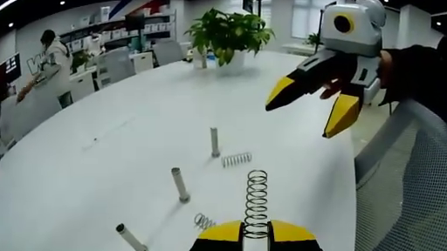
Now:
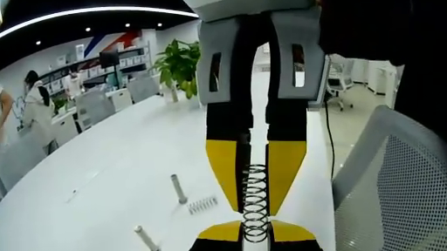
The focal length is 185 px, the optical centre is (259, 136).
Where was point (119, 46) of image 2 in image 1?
[145, 12]
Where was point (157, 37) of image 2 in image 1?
[185, 6]
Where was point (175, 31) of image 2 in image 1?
[203, 3]
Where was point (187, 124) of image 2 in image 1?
[217, 88]
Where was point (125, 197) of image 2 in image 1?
[152, 147]
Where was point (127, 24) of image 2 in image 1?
out of view
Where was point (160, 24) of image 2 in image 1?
out of view
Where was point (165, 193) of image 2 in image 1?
[196, 145]
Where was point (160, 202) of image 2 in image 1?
[191, 154]
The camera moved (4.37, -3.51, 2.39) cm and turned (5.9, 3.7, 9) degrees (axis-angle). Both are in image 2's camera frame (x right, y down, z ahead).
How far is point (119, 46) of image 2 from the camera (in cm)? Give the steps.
In image 1: (145, 12)
Lens distortion: too large to triangulate
Depth by eye ≈ 423.7 cm
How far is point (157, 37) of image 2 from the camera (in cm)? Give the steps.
In image 1: (185, 6)
Lens distortion: too large to triangulate
Depth by eye ≈ 542.1 cm
